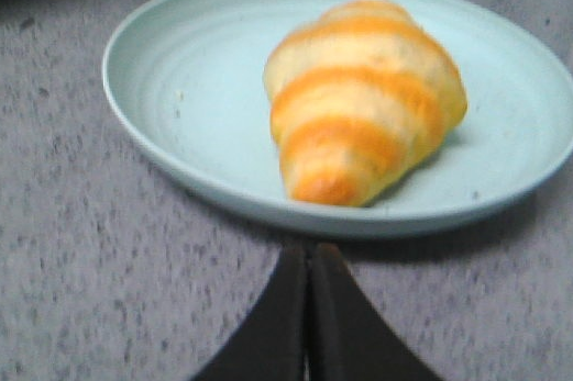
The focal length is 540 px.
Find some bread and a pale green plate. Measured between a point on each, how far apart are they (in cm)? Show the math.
Bread: pixel (362, 101), depth ≈ 19.3 cm
Pale green plate: pixel (171, 87), depth ≈ 25.3 cm
Gap in the image plane ≈ 8.6 cm
Depth gap = 25.3 − 19.3 = 6.0 cm
Straight-line distance = √(gap in the image plane² + depth gap²) = √(8.6² + 6.0²) = 10.5 cm
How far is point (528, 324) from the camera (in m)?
0.168
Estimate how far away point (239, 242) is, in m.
0.186
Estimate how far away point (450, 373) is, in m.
0.152
